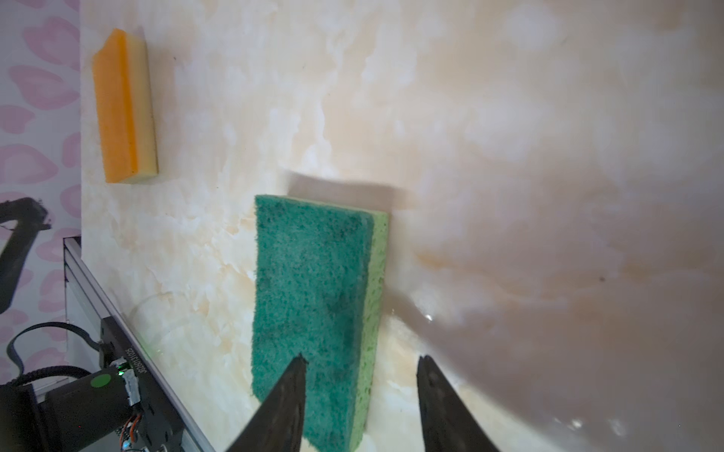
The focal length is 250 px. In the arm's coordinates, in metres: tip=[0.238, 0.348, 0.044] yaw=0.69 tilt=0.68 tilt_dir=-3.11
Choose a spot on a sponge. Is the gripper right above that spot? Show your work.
Sponge: at (322, 243)
Spot straight below the gripper: (394, 333)
Gap right in the picture ≈ -0.025 m
Gap up in the picture ≈ 0.042 m
Picture right, in the arm's axes = (cos(yaw), sin(yaw)) = (cos(0.69), sin(0.69)) = (0.771, 0.637)
Picture up, in the arm's axes = (-sin(yaw), cos(yaw)) = (-0.637, 0.771)
Move = gap right × picture right + gap up × picture up = -0.025 × (0.771, 0.637) + 0.042 × (-0.637, 0.771) = (-0.046, 0.016) m
Goal = tip + move = (0.238, 0.348) + (-0.046, 0.016) = (0.192, 0.364) m
Length of the move = √((-0.046)² + 0.016²) = 0.049 m
Lined up (within 0.02 m)? 0.049 ≥ 0.02, so no
